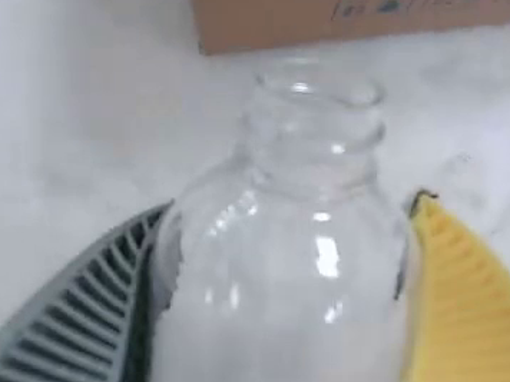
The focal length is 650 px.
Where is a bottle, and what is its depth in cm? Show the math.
Position in the image: (281, 253)
Edge pixels: (152, 257), (406, 267)
Size in the image = sqrt((406 - 152)^2 + (267 - 257)^2) = 254 px
True size: about 4.4 cm
Depth = focal length * true size / size in the image = 650 * 4.4 / 254 = 11.3 cm
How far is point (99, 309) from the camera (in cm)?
9.8
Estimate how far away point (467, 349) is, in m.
0.09
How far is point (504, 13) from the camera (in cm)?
17.8
